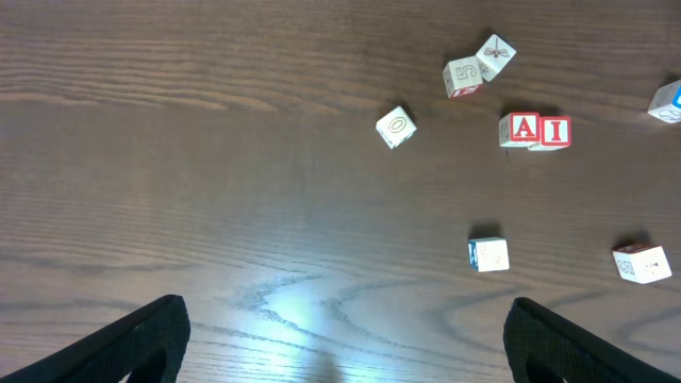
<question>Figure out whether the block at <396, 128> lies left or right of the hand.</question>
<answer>Right.</answer>
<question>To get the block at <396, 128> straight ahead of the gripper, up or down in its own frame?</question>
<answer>Down.</answer>
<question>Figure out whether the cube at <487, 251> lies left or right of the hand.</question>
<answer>Right.</answer>
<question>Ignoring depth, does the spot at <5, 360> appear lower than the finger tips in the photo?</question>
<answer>Yes.</answer>
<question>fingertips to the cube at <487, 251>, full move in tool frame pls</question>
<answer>Right 145 mm, down 133 mm and forward 213 mm.</answer>
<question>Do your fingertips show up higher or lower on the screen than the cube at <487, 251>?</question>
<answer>Lower.</answer>
